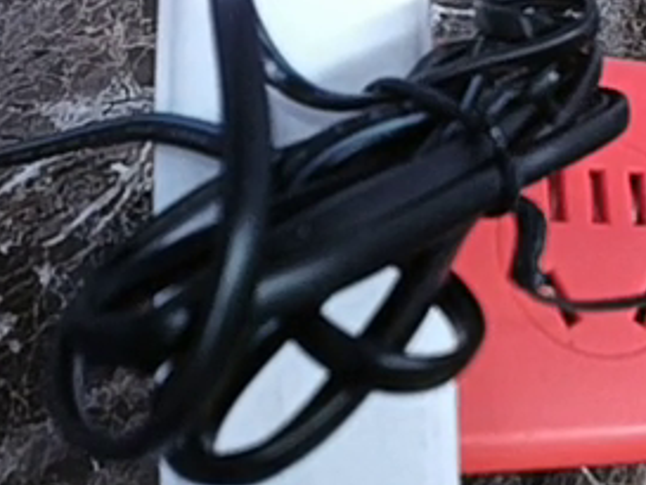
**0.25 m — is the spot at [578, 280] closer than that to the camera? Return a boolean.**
true

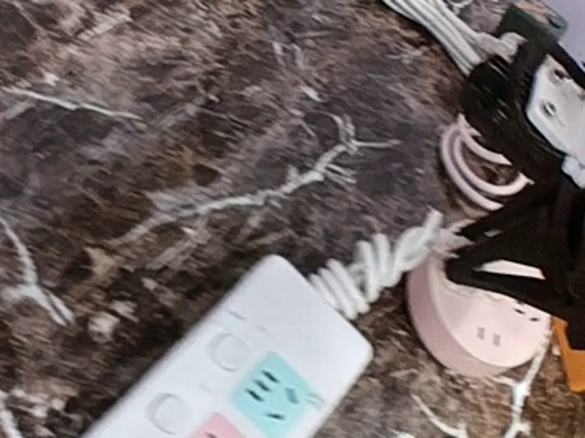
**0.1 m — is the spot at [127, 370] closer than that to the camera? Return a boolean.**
false

